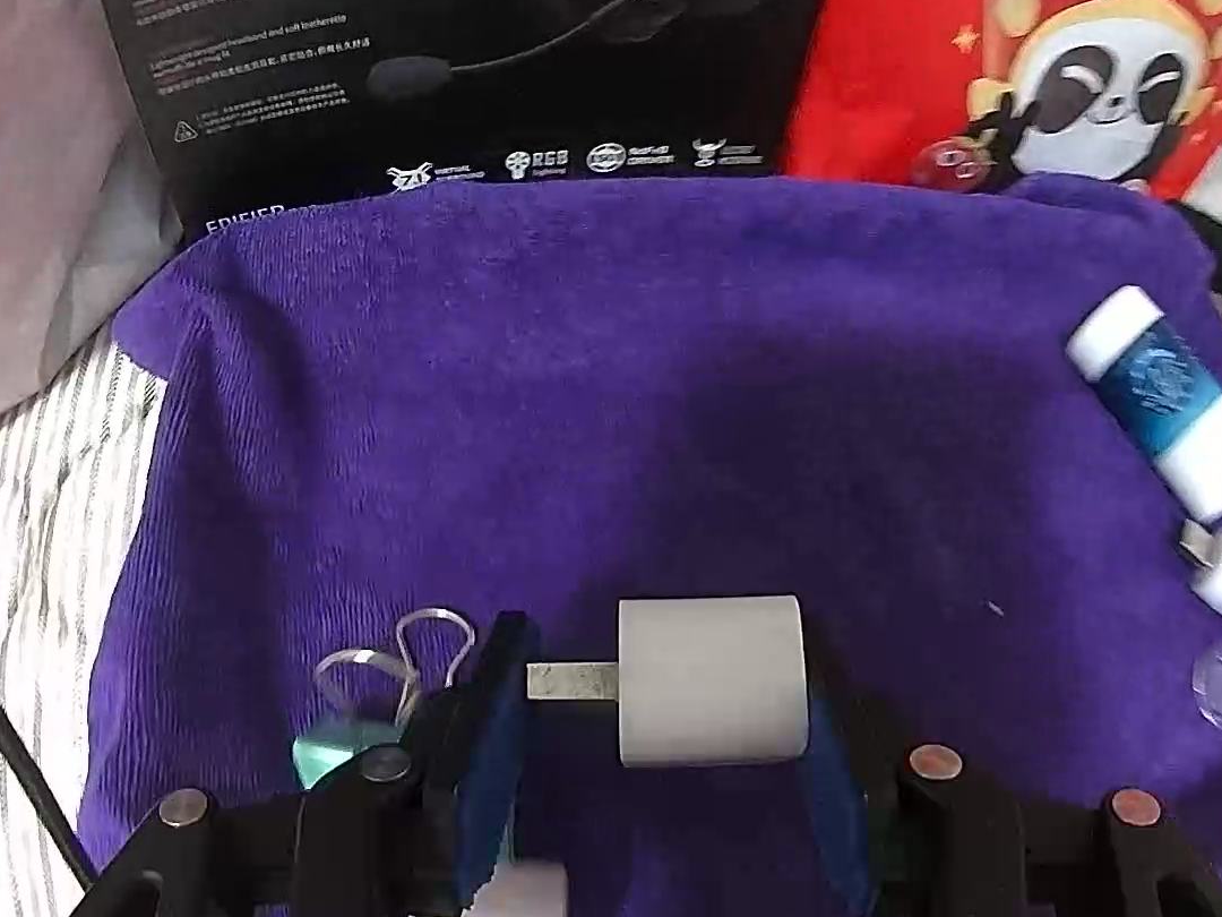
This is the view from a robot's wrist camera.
**Question:** Which direction, right or left, gets the red panda bag at (x=1118, y=22) over to the white cylinder at (x=710, y=670)?
[1] left [2] right
**Answer:** [1] left

**Question:** The purple towel at (x=565, y=400) doesn't move. Which way, right or left, does the red panda bag at (x=1118, y=22) need to travel in the image to reach it?
[1] left [2] right
**Answer:** [1] left

**Question:** Which vertical direction in the image is the white cylinder at (x=710, y=670) from the red panda bag at (x=1118, y=22)? Select up or down.
[1] up [2] down
**Answer:** [2] down

**Question:** From the purple towel at (x=565, y=400), which vertical direction in the image leads to the white cylinder at (x=710, y=670)? Select up or down.
[1] up [2] down
**Answer:** [2] down

